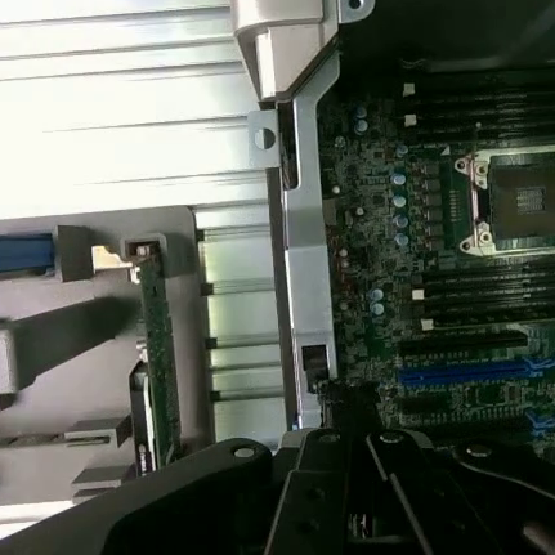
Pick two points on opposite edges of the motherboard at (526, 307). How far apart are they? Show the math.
Physical size ~ 26.1 cm
Opposite edges: (526, 71), (526, 443)
Size in the image = 443 - 71 = 372 px
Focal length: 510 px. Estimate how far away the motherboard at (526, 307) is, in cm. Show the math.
Depth = focal length * physical size / size in the image = 510 * 26.1 / 372 = 35.8 cm
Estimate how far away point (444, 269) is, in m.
0.35
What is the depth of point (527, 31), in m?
0.28
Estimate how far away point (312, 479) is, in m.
0.09
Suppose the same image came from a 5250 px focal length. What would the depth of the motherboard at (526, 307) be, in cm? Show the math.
Depth = focal length * physical size / size in the image = 5250 * 26.1 / 372 = 368.3 cm
